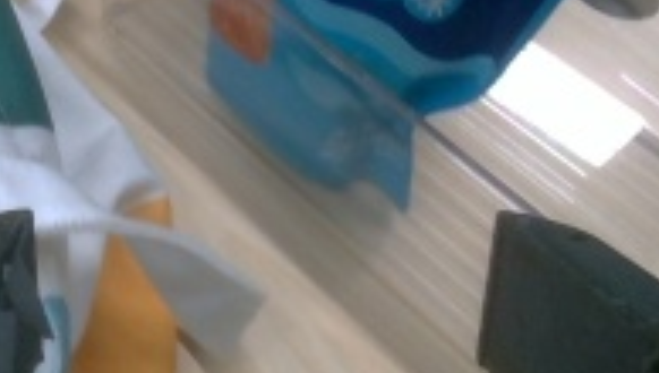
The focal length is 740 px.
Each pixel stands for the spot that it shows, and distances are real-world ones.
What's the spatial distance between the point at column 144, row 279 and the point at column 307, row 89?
Approx. 3.5 in.
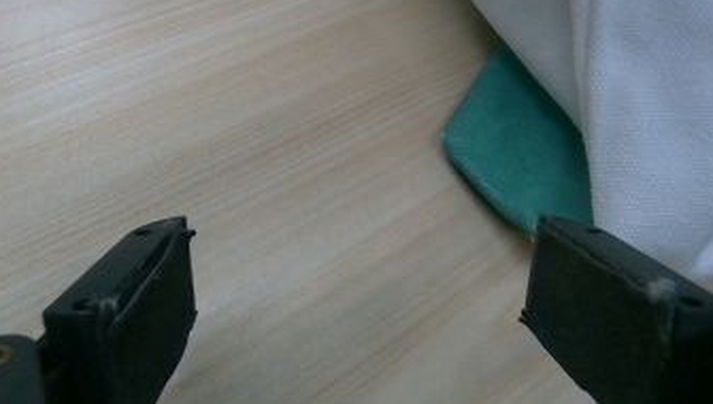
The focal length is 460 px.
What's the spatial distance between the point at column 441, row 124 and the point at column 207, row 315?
Approx. 4.0 in.
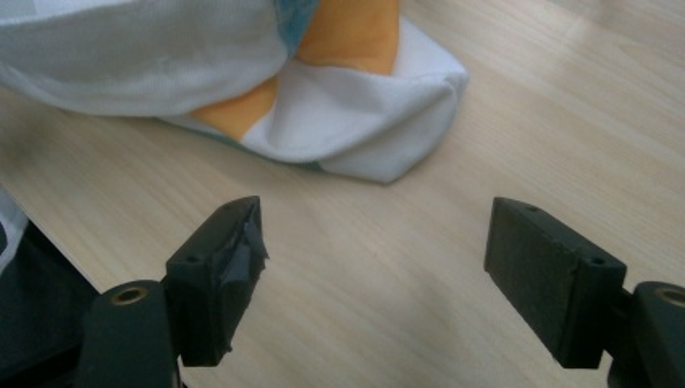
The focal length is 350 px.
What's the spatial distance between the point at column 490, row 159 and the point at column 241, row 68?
Approx. 4.3 in.
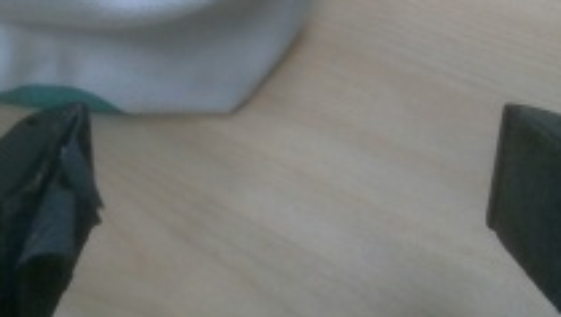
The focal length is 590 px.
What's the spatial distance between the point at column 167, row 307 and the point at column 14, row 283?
Approx. 2.7 in.
